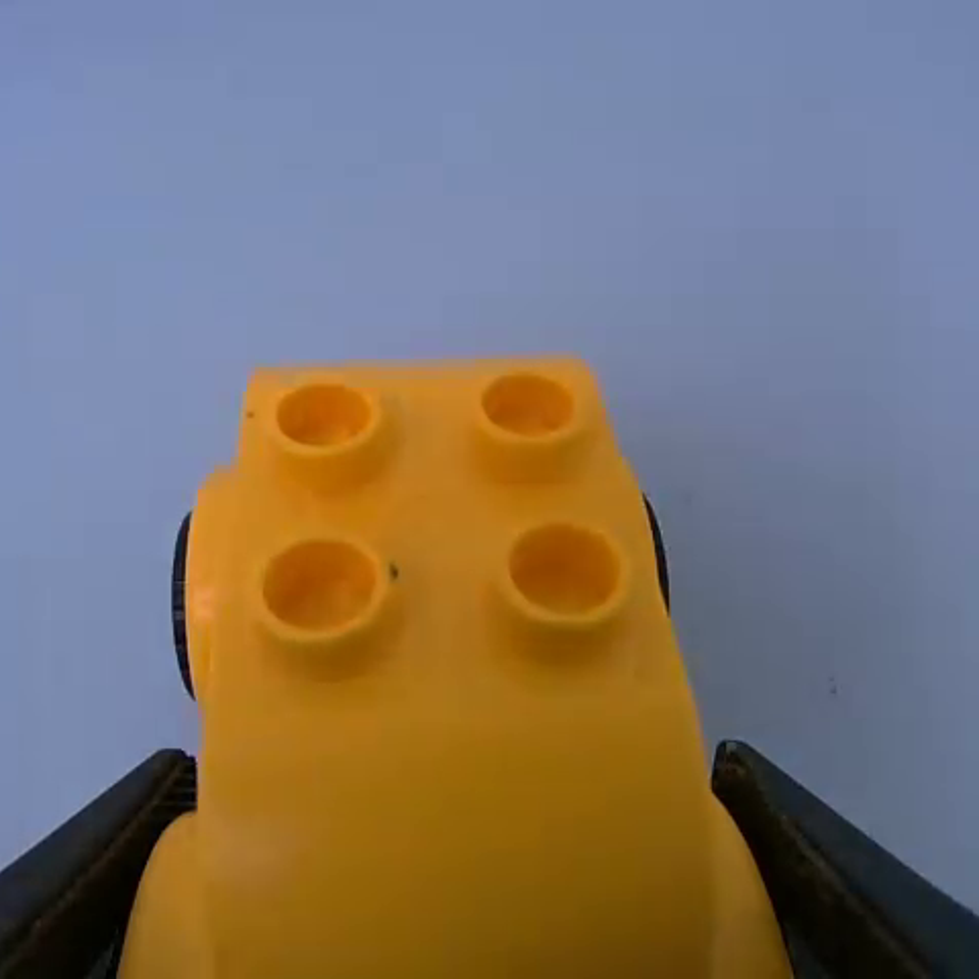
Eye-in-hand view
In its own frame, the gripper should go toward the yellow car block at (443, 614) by 0.001 metres to the left and 0.037 metres up.
